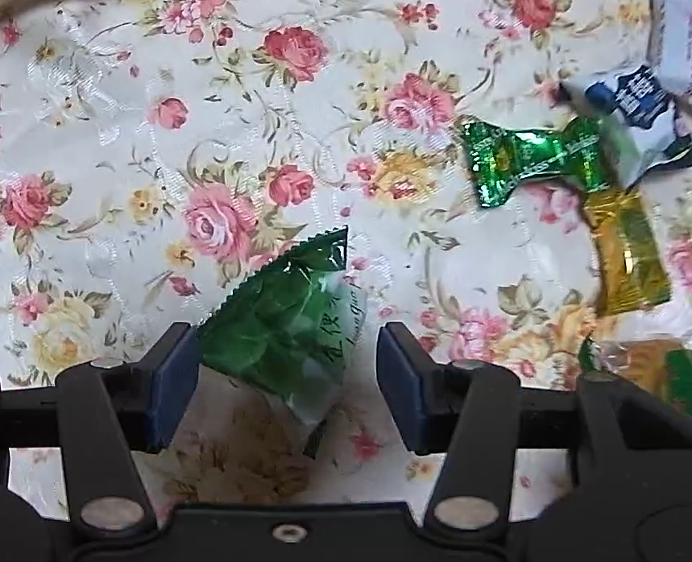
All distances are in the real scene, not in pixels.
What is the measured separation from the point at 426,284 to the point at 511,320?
3.7cm

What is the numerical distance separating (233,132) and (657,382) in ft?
0.635

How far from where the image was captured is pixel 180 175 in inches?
8.85

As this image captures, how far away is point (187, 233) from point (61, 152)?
0.065 meters

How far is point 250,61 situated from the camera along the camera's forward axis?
0.757 feet

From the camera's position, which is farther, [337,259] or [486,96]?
[486,96]

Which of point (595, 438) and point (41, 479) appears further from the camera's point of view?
point (41, 479)

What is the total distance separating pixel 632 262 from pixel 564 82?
7.9 cm

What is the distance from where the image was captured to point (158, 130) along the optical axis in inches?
8.83

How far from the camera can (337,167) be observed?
0.230 m

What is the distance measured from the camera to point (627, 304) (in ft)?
0.746

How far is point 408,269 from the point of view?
0.752ft

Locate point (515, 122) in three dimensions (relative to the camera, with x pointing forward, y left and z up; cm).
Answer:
(23.9, -7.2, 6.4)

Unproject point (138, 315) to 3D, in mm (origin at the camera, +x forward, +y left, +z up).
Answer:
(219, 78, -14)

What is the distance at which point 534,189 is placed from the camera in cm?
23.7

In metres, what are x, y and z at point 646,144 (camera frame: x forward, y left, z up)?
(0.215, -0.122, 0.050)

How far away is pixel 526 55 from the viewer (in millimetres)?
241

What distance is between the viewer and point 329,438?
0.222 m

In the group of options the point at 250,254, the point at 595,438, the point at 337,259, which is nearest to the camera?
the point at 595,438

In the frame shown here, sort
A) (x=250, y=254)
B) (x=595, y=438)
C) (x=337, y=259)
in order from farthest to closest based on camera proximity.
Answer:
(x=250, y=254), (x=337, y=259), (x=595, y=438)

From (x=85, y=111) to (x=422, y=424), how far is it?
7.60 inches

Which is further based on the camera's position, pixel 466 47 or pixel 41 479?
pixel 466 47

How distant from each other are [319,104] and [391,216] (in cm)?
5.4
